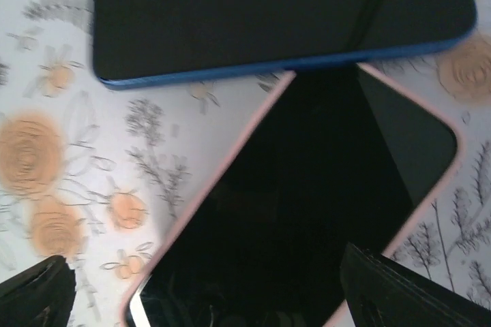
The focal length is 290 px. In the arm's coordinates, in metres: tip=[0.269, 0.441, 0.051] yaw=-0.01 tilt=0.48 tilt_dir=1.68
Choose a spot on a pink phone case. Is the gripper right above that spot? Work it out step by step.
Pink phone case: at (288, 78)
Spot straight below the gripper: (219, 247)
Error right in the image ≈ 0.029 m
Error up in the image ≈ 0.069 m
Image right, in the arm's axes = (cos(yaw), sin(yaw)) = (cos(-0.01), sin(-0.01)) = (1.000, -0.010)
Image up, in the arm's axes = (-sin(yaw), cos(yaw)) = (0.010, 1.000)
Move = error right × image right + error up × image up = 0.029 × (1.000, -0.010) + 0.069 × (0.010, 1.000) = (0.030, 0.069) m
Target = tip + move = (0.269, 0.441) + (0.030, 0.069) = (0.299, 0.510) m
Distance to move = √(0.030² + 0.069²) = 0.075 m
Lined up (within 0.02 m)? 0.075 ≥ 0.02, so no
